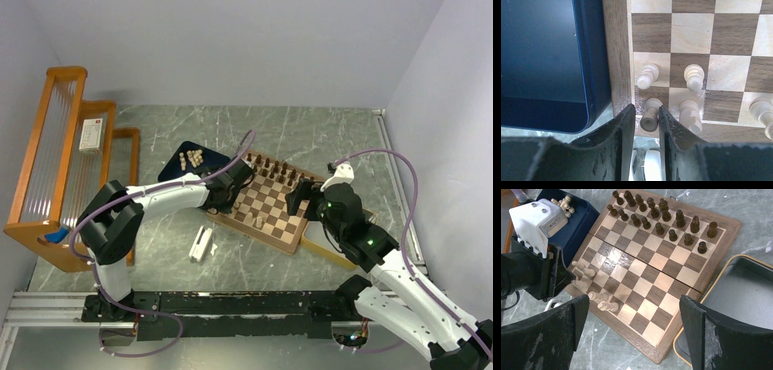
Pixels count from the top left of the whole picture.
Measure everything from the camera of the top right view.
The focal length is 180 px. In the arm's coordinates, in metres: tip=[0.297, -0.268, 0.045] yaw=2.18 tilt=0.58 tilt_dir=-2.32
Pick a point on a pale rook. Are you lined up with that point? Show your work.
Pale rook: at (650, 114)
Going straight down, the gripper lands at: (646, 107)
Offset right in the picture ≈ 0.004 m
Offset up in the picture ≈ -0.003 m
Picture right, in the arm's axes = (cos(yaw), sin(yaw)) = (cos(2.18), sin(2.18)) = (-0.572, 0.820)
Picture up, in the arm's axes = (-sin(yaw), cos(yaw)) = (-0.820, -0.572)
Move = offset right × picture right + offset up × picture up = 0.004 × (-0.572, 0.820) + (-0.003) × (-0.820, -0.572) = (0.000, 0.005) m
Goal = tip + move = (0.297, -0.268) + (0.000, 0.005) = (0.297, -0.263) m
Length of the move = √(0.000² + 0.005²) = 0.005 m
Lined up (within 0.02 m)? 0.005 < 0.02, so yes
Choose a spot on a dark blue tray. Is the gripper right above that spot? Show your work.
Dark blue tray: at (533, 49)
Going straight down, the gripper lands at: (646, 107)
Offset right in the picture ≈ -0.127 m
Offset up in the picture ≈ 0.041 m
Picture right, in the arm's axes = (cos(yaw), sin(yaw)) = (cos(2.18), sin(2.18)) = (-0.572, 0.820)
Picture up, in the arm's axes = (-sin(yaw), cos(yaw)) = (-0.820, -0.572)
Move = offset right × picture right + offset up × picture up = -0.127 × (-0.572, 0.820) + 0.041 × (-0.820, -0.572) = (0.039, -0.128) m
Goal = tip + move = (0.297, -0.268) + (0.039, -0.128) = (0.336, -0.396) m
Length of the move = √(0.039² + (-0.128)²) = 0.134 m
Lined up (within 0.02 m)? 0.134 ≥ 0.02, so no
